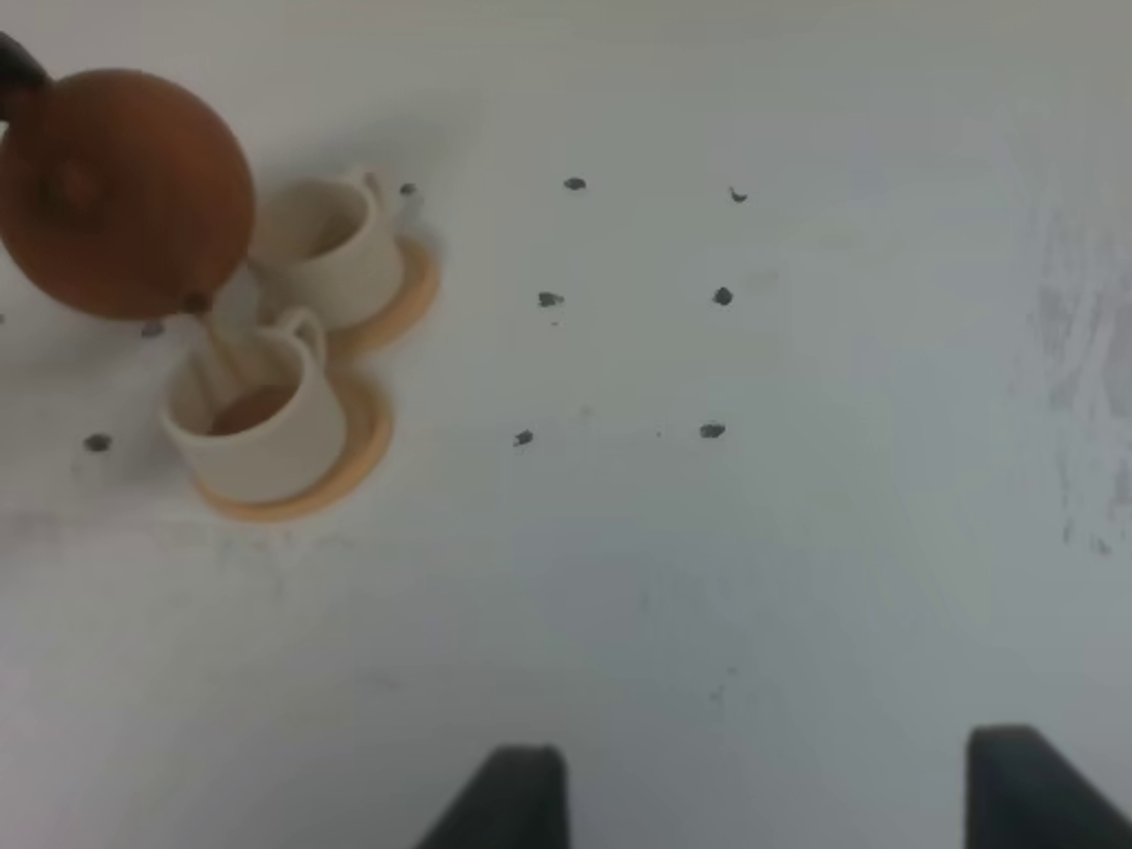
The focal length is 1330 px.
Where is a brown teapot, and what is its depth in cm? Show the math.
Location: (124, 180)
Edges: (127, 71), (127, 319)
Apparent size = 319 − 71 = 248 px
Actual size ≈ 7.6 cm
Distance from the camera = focal length × actual size ÷ apparent size = 1330 × 7.6 ÷ 248 = 40.8 cm
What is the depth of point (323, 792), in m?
0.408
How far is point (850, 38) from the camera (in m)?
0.627
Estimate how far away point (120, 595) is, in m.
0.471
